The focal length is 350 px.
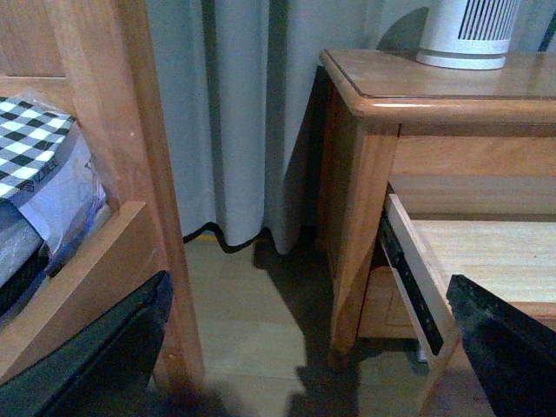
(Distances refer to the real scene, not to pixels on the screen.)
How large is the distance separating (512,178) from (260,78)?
1.566ft

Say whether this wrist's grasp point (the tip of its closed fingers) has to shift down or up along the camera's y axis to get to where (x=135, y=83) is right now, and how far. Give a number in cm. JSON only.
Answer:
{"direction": "up", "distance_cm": 13.4}

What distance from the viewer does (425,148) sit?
0.38 metres

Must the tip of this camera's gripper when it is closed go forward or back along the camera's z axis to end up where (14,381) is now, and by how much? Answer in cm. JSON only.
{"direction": "back", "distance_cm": 4.1}

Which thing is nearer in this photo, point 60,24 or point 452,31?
point 60,24

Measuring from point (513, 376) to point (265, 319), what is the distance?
0.68 metres

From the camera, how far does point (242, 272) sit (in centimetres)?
86.2

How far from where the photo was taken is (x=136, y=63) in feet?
1.00

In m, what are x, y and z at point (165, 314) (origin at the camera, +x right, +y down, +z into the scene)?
(-0.032, 0.028, 0.097)

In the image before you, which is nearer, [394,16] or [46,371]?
[46,371]

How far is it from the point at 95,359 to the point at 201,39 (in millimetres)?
729

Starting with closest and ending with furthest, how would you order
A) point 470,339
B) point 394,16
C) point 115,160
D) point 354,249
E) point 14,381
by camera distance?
1. point 14,381
2. point 470,339
3. point 115,160
4. point 354,249
5. point 394,16

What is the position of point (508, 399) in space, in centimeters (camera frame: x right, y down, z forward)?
(5.3, 4.3, 7.9)

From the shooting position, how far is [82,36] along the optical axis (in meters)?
0.27

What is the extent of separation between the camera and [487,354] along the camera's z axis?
85mm

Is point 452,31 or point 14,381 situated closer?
point 14,381

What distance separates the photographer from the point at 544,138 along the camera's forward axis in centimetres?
36.3

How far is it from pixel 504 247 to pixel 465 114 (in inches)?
5.99

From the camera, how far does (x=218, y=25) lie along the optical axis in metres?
0.63

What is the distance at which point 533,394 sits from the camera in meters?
0.07

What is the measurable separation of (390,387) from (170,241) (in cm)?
45.8

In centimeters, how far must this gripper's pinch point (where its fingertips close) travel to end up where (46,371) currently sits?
6.5

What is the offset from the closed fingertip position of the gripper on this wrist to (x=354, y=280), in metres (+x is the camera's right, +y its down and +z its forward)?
(0.100, 0.073, 0.386)

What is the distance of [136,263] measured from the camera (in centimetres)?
34.5

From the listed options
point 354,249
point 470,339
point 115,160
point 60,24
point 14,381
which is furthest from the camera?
point 354,249

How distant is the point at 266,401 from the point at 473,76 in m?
0.58

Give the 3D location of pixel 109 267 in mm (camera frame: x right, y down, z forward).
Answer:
(-143, 45, 292)
